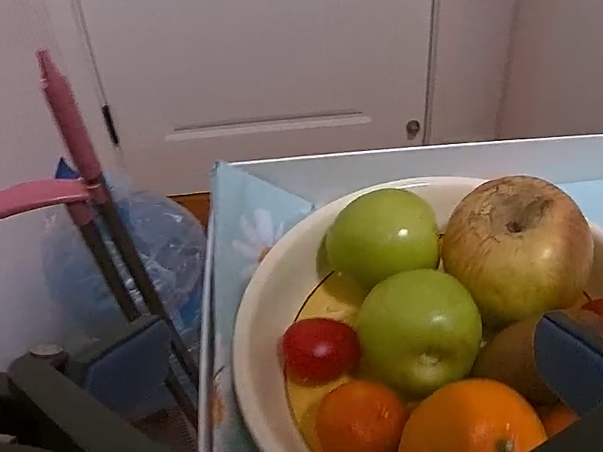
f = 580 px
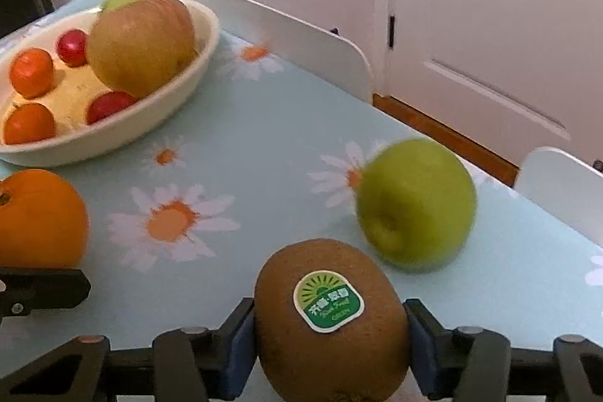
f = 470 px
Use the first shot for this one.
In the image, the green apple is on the right.
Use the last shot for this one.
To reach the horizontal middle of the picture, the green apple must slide left.
